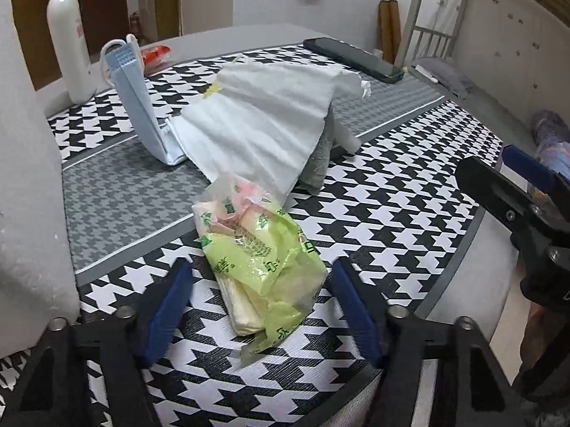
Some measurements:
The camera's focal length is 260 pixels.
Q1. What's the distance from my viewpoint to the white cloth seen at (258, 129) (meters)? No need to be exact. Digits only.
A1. 0.16

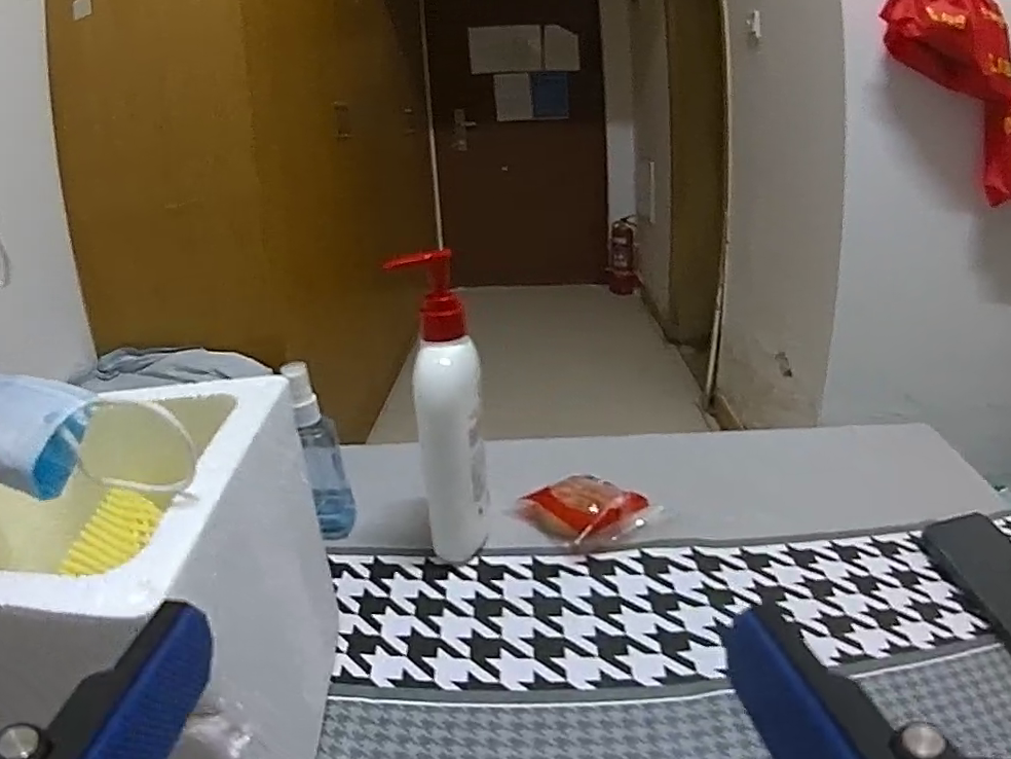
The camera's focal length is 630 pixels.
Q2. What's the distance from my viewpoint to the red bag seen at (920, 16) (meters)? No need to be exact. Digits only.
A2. 0.78

